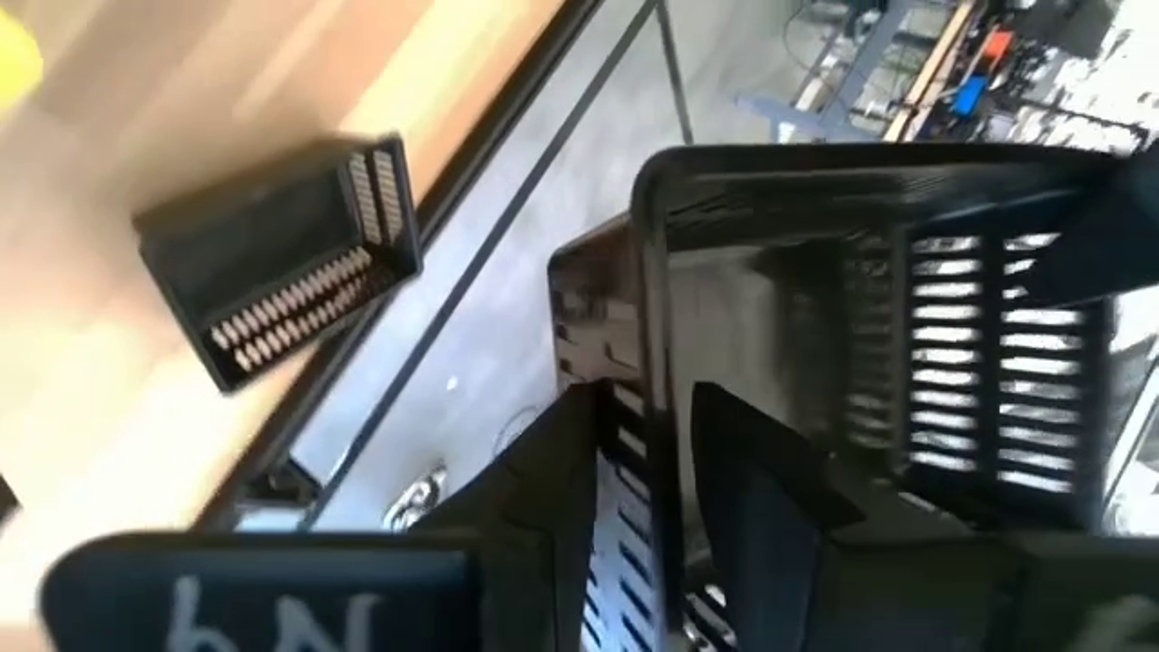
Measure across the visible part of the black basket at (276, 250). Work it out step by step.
Physical size ~ 11.3 cm
Edge pixels: (256, 169), (336, 328)
Size in pixels = sqrt((336 - 256)**2 + (328 - 169)**2) = 178 px
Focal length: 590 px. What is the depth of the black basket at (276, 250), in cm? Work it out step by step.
Depth = focal length * physical size / size in pixels = 590 * 11.3 / 178 = 37.5 cm
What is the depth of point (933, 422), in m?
0.216
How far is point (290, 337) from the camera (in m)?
0.387
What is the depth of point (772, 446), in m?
0.081
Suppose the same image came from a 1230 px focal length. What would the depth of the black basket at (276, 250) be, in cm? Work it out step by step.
Depth = focal length * physical size / size in pixels = 1230 * 11.3 / 178 = 78.1 cm
